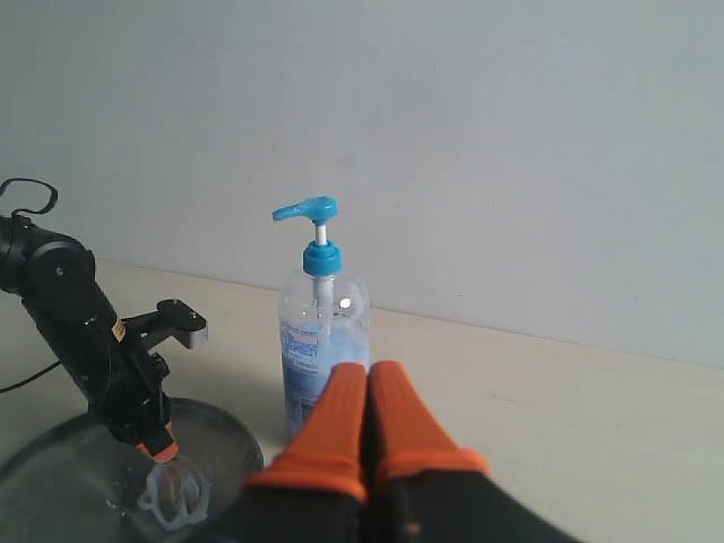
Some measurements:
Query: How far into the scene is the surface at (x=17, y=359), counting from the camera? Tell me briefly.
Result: The range from the camera to the surface at (x=17, y=359) is 0.719 meters.
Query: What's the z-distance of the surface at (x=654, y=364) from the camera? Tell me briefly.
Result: From the viewpoint of this photo, the surface at (x=654, y=364) is 0.699 meters away.
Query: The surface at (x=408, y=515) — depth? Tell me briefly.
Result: Relative to the camera, the surface at (x=408, y=515) sits at a depth of 0.066 meters.
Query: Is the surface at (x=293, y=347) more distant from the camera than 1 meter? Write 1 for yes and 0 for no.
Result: 0
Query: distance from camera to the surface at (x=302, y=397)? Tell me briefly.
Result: Along the camera's viewing axis, the surface at (x=302, y=397) is 0.538 meters out.
